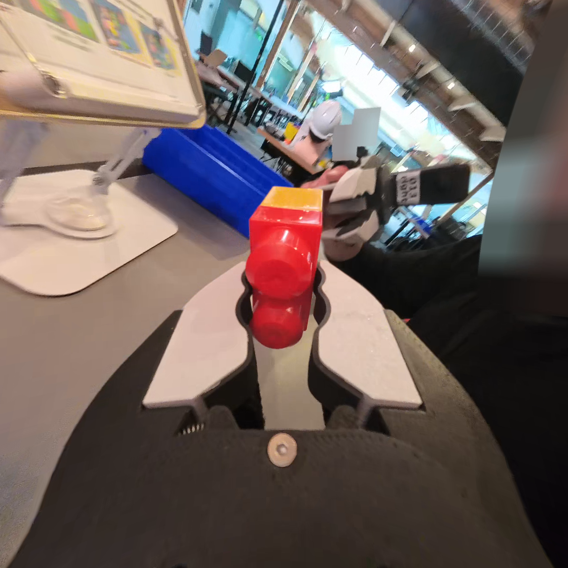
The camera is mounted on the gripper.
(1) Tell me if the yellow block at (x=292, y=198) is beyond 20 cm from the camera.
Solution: no
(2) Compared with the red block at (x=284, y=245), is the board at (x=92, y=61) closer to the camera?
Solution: no
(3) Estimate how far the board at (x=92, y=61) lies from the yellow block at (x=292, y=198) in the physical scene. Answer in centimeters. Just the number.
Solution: 21.9
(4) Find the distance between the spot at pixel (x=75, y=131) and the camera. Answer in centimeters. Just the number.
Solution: 43.9
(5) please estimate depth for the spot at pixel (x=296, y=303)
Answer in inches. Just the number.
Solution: 4.3
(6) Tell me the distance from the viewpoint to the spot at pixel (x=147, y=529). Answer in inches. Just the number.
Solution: 1.6
